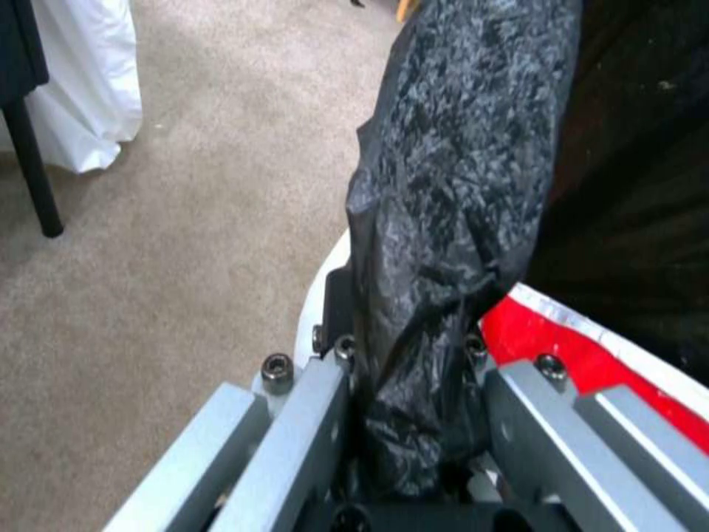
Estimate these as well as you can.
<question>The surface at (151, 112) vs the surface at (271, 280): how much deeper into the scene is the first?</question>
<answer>Along the optical axis, the surface at (151, 112) is offset behind the surface at (271, 280) by 11.1 cm.</answer>
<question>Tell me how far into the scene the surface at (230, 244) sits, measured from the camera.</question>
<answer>The surface at (230, 244) is at a depth of 63.7 cm.</answer>
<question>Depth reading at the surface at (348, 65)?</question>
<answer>The estimated depth of the surface at (348, 65) from the camera is 112.0 cm.</answer>
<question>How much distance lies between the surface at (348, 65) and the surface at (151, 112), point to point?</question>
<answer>The vector from the surface at (348, 65) to the surface at (151, 112) has a length of 59.5 cm.</answer>
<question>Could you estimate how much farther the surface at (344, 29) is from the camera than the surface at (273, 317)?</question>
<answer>The surface at (344, 29) sits deeper in the scene than the surface at (273, 317), by 65.4 cm.</answer>
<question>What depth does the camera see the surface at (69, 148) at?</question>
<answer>From the lens, the surface at (69, 148) is about 54.4 cm away.</answer>
